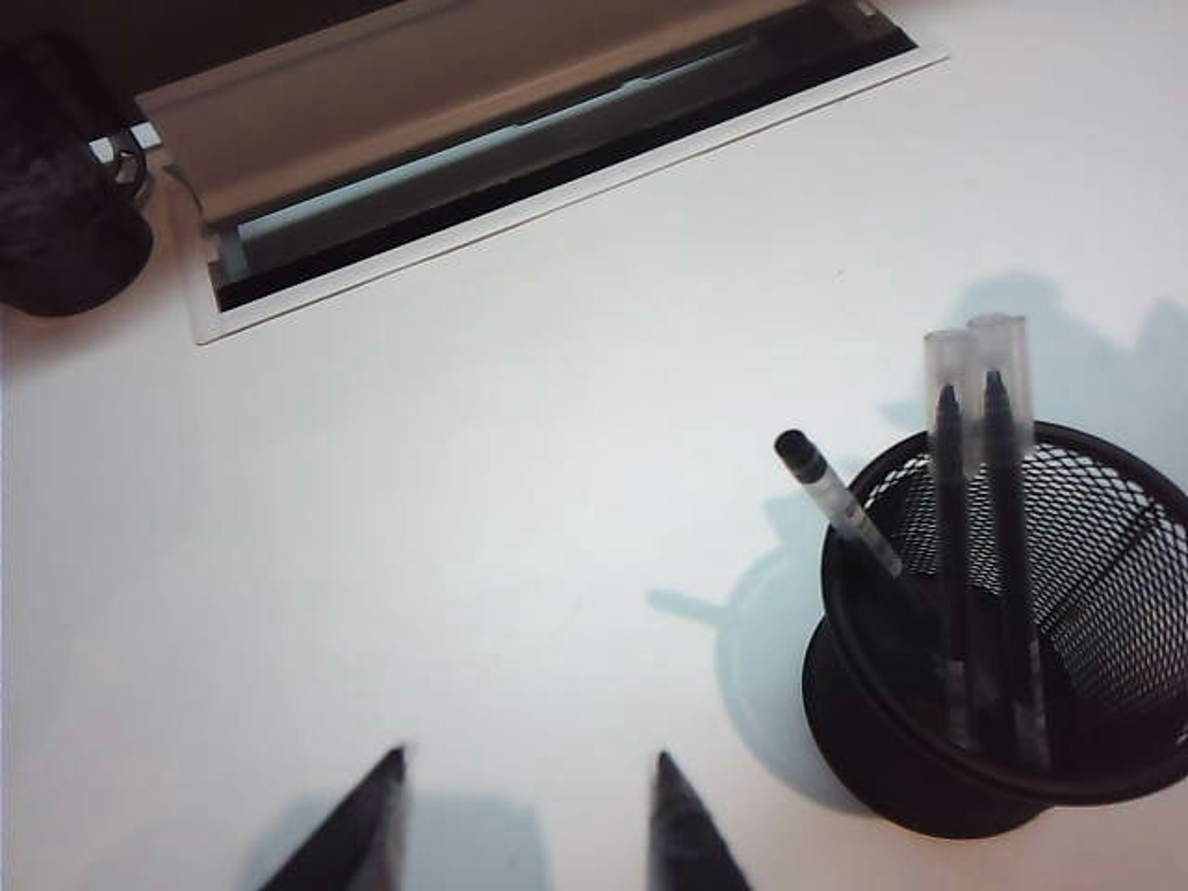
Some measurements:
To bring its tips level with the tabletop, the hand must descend 18.7 cm.
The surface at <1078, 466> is 9.1 cm above the tabletop.
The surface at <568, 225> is 0.0 cm above the tabletop.
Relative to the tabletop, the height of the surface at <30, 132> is 7.9 cm.
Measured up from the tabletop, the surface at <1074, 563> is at 5.4 cm.
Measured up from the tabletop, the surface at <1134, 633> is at 5.9 cm.
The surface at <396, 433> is 0.0 cm above the tabletop.
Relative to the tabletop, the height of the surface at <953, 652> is 5.7 cm.
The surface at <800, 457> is 13.4 cm above the tabletop.
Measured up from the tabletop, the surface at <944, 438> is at 10.5 cm.
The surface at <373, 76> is 2.9 cm above the tabletop.
